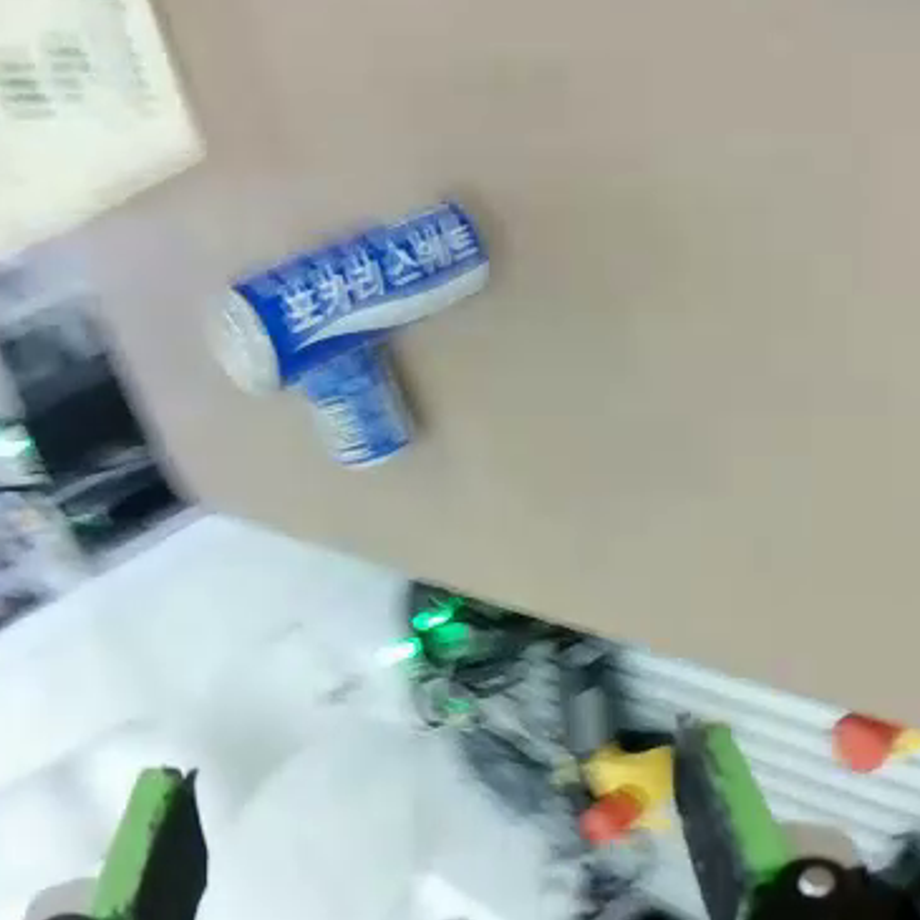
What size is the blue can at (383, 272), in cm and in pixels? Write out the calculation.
Real size ~ 14.0 cm
Edge pixels: (217, 356), (474, 227)
Size in pixels = sqrt((474 - 217)**2 + (356 - 227)**2) = 288 px
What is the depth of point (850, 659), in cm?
39.1
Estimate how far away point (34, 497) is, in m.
2.919
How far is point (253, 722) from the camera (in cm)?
84.7
